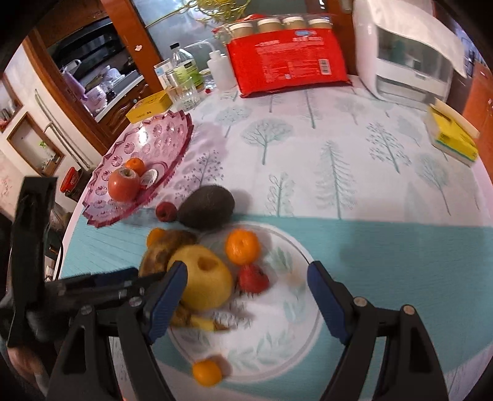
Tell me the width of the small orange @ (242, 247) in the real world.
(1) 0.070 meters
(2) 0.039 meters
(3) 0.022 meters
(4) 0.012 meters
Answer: 2
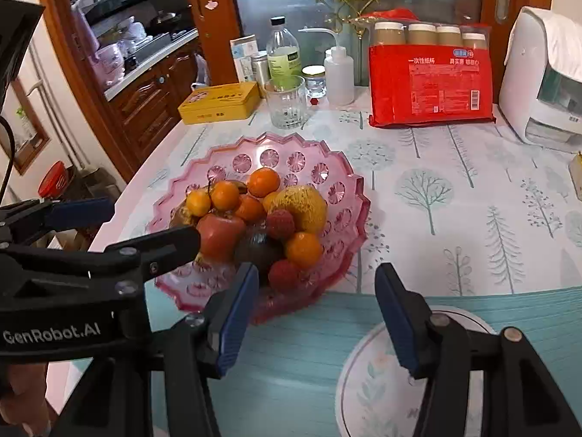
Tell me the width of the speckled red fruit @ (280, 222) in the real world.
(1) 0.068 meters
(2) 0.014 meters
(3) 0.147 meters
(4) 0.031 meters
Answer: 4
